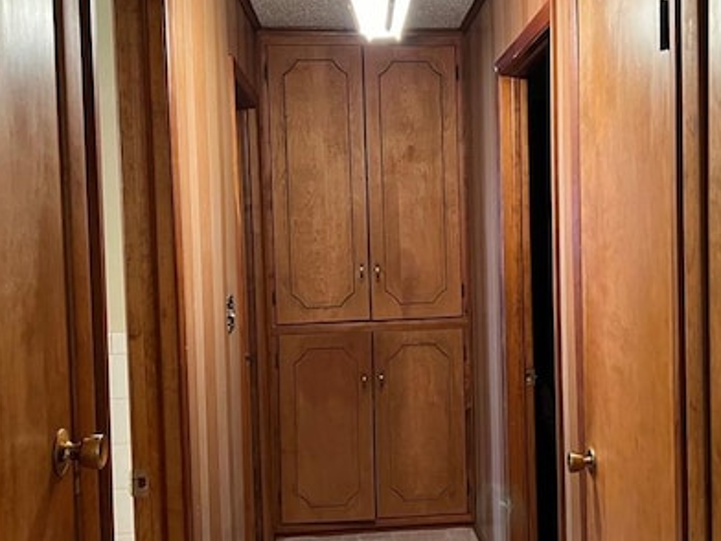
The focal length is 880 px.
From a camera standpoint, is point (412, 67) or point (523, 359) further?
point (412, 67)

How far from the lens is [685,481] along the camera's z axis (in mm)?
1385

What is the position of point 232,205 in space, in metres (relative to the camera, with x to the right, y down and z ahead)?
(-0.43, -0.22, 3.05)

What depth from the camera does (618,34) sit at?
1.64 meters

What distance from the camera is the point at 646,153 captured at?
1510 millimetres

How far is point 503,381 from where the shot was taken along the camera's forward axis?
321 centimetres

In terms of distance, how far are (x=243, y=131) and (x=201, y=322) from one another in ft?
5.59

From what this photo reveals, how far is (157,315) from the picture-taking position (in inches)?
76.3

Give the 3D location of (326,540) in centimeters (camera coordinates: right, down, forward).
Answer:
(-15, 122, 405)

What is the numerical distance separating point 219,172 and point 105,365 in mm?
1349

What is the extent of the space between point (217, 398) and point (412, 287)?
159 cm

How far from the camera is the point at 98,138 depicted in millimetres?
1378

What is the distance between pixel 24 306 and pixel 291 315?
2.92 meters

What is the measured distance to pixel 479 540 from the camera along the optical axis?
153 inches

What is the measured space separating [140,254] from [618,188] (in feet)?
3.30

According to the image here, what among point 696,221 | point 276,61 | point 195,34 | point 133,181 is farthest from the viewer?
point 276,61

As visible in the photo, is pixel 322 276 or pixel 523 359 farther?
pixel 322 276

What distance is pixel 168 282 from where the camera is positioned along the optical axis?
194 centimetres

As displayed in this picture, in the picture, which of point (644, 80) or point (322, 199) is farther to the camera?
point (322, 199)

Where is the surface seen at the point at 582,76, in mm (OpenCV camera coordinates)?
(494, -433, 1919)

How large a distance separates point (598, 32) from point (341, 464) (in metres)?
2.73

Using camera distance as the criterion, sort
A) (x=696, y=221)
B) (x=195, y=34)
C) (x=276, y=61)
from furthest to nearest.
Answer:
(x=276, y=61) > (x=195, y=34) > (x=696, y=221)

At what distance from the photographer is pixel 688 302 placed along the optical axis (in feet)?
4.37
